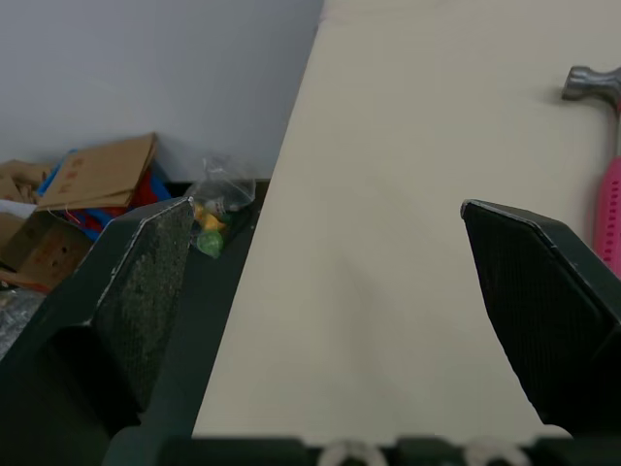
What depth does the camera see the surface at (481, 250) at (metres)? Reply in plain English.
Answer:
The depth of the surface at (481, 250) is 0.091 metres.
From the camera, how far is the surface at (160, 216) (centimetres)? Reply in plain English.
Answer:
The distance from the camera to the surface at (160, 216) is 7.9 centimetres.
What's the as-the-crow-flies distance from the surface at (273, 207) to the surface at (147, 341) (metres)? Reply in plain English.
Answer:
The distance separating the surface at (273, 207) and the surface at (147, 341) is roughly 0.188 metres.
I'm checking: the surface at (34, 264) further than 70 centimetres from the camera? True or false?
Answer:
true
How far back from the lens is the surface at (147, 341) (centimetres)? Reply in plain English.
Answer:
Seen from the camera, the surface at (147, 341) lies at a depth of 7.0 centimetres.
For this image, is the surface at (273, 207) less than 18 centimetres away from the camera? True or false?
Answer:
false
